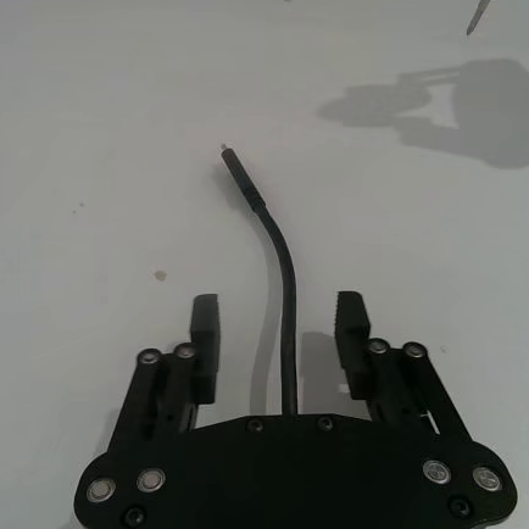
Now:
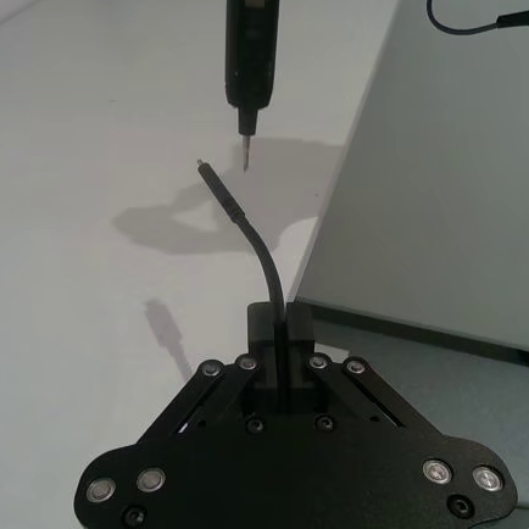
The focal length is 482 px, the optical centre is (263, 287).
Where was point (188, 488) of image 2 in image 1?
on the gripper
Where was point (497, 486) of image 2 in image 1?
on the gripper
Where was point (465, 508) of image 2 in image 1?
on the gripper
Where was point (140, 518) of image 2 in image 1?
on the gripper
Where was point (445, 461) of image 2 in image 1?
on the gripper
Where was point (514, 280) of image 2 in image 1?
out of view
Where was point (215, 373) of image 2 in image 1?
on the gripper
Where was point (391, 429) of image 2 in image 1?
on the gripper
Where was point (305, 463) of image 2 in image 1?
on the gripper
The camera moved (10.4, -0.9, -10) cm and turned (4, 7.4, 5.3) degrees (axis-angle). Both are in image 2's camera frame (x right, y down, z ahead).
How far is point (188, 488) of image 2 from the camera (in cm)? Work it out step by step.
Match in image 1: it moves with the camera, so can't triangulate
Estimated depth ≈ 10.1 cm
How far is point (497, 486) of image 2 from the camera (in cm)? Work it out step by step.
Match in image 1: it moves with the camera, so can't triangulate
Estimated depth ≈ 10.0 cm
